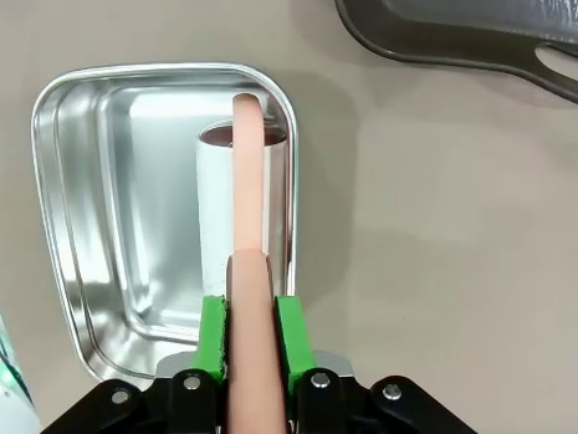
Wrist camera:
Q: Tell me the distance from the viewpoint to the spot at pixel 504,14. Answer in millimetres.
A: 195 millimetres
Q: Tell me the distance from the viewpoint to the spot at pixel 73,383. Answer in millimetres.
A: 325 millimetres
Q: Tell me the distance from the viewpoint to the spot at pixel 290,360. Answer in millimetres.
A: 120 millimetres
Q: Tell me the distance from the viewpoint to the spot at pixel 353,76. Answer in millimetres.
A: 219 millimetres
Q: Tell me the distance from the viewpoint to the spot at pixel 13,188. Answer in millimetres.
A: 265 millimetres
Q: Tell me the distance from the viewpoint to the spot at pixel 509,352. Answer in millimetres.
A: 265 millimetres
